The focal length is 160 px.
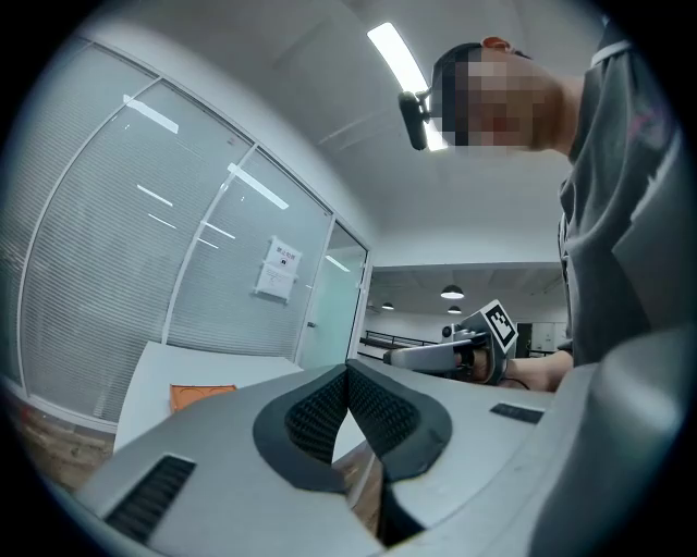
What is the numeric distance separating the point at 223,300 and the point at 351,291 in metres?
1.58

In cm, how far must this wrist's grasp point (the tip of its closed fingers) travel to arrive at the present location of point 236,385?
84.7

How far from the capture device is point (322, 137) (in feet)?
5.29

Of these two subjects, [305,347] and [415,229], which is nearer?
[305,347]

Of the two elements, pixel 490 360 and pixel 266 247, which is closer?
pixel 490 360

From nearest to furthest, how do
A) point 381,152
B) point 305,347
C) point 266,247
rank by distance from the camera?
1. point 266,247
2. point 305,347
3. point 381,152

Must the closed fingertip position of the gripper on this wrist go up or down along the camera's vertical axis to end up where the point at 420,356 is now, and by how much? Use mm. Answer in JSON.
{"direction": "down", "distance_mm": 33}

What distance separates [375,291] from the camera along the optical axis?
6031 mm

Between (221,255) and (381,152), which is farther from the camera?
(381,152)

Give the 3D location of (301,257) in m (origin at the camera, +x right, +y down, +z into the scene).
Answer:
(-0.440, -0.191, 1.494)

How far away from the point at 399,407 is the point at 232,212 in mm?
1375

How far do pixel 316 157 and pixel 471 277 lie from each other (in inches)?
203.91

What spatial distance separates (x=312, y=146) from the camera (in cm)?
153.1

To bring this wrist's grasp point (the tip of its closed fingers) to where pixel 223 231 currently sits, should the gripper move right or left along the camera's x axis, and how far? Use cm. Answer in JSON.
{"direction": "left", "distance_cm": 87.0}

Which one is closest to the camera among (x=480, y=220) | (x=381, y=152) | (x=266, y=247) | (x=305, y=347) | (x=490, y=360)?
(x=490, y=360)

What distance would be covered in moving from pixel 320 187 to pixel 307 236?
60.8 centimetres

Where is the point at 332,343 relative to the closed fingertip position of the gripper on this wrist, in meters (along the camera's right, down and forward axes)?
(-0.200, 0.763, 1.840)

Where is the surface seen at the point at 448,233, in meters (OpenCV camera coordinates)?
(1.388, -0.619, 2.038)

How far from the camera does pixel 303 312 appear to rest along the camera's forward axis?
5.029 feet

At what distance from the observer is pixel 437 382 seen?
62mm

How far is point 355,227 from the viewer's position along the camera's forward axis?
7.198 ft

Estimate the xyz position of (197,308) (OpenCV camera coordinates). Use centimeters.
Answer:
(-96.1, 19.7, 82.3)

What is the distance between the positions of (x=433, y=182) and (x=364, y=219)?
1.31 metres

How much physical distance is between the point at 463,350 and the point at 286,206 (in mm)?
1570

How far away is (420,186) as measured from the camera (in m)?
2.39

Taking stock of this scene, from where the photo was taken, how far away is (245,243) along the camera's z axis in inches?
43.05

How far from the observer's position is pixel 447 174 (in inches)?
80.53
